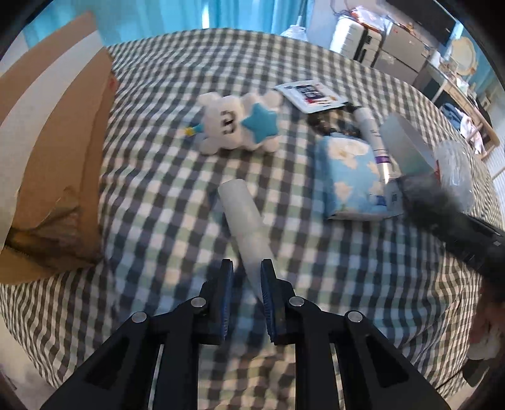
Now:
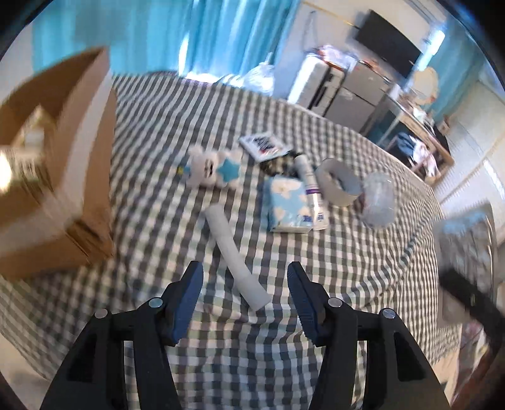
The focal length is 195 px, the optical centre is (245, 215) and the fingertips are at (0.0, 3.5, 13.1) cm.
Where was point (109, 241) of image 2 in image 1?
[88, 241]
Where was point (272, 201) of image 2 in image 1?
[331, 172]
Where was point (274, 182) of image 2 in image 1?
[331, 143]
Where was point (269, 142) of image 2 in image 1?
[316, 91]
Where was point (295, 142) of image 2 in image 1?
[350, 94]
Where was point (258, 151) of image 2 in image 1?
[304, 100]
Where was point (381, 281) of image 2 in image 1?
[452, 290]
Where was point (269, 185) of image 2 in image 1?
[325, 147]
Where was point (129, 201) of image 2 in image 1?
[120, 180]
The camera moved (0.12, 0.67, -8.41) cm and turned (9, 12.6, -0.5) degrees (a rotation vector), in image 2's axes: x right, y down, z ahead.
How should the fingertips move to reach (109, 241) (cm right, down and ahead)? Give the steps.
Same point in image 1: (88, 241)
Lens distortion: too large to triangulate
Depth by eye: about 16.1 cm
Right of the camera: about -13.8 cm
Down from the camera: about 2.7 cm
Offset = (right, down, depth) - fingertips = (-13.8, 2.7, 16.1) - (0.0, 3.5, 13.1) = (-13.8, -0.8, 3.0) cm
Would closing now pinch that exact spot? no
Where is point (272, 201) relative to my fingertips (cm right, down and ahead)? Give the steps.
Same point in image 1: (331, 172)
Lens distortion: too large to triangulate
Depth by eye: about 23.7 cm
Right of the camera = (x - centre x) * depth / focal length = (272 - 245) * 23.7 / 195 = 3.3 cm
Down from the camera = (y - centre y) * depth / focal length = (201 - 215) * 23.7 / 195 = -1.7 cm
Offset = (right, down, depth) - fingertips = (3.3, -1.7, 23.7) - (0.0, 3.5, 13.1) = (3.3, -5.2, 10.6) cm
Would closing now pinch that exact spot? no
